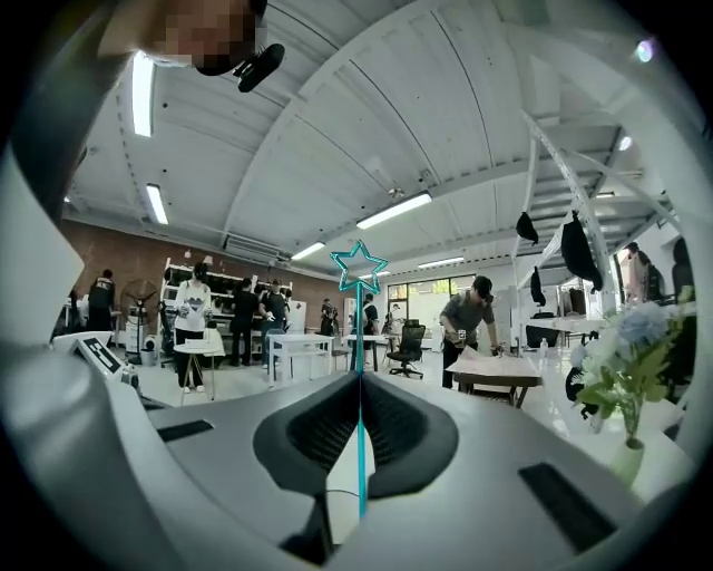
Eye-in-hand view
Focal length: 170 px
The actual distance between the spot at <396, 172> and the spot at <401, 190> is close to 0.40 m.
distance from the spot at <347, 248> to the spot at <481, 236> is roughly 3.54 m
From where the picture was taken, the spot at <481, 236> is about 3.47 m away.
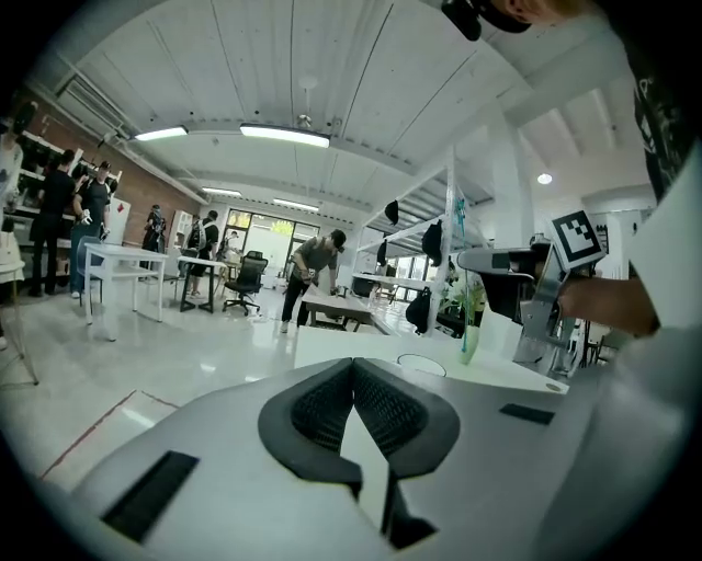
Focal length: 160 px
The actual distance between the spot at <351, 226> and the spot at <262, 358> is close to 4.56 m.
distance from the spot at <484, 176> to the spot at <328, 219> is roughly 4.23 m
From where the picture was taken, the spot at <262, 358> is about 1.58 m away.
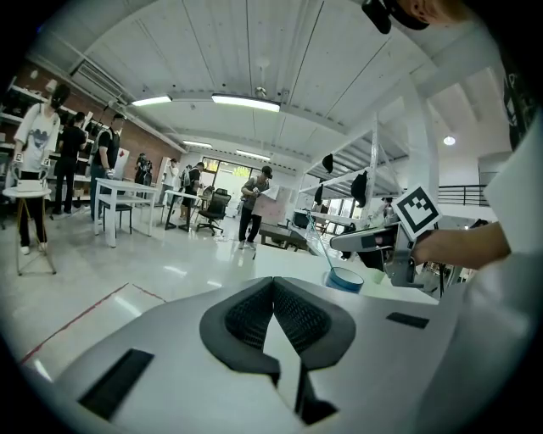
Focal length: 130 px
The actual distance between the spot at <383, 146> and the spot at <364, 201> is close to 0.88 m.
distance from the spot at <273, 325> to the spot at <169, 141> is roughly 6.63 m
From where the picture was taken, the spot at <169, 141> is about 4.04 m away.
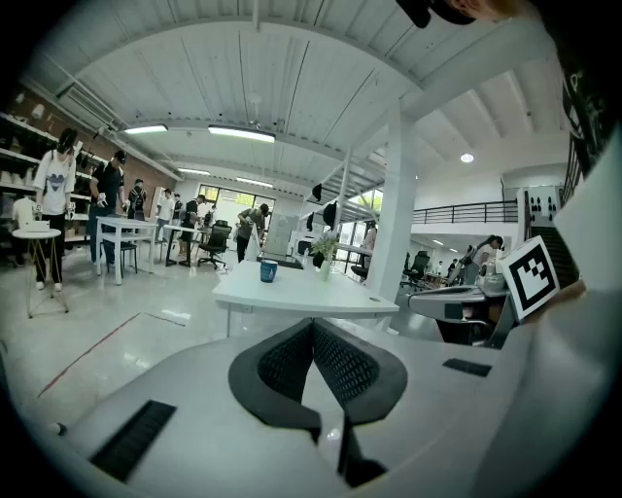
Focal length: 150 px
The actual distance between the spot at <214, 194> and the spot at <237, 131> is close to 3.54 m.
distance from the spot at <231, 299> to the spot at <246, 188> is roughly 5.56 m
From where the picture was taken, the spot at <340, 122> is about 2.03 m away.
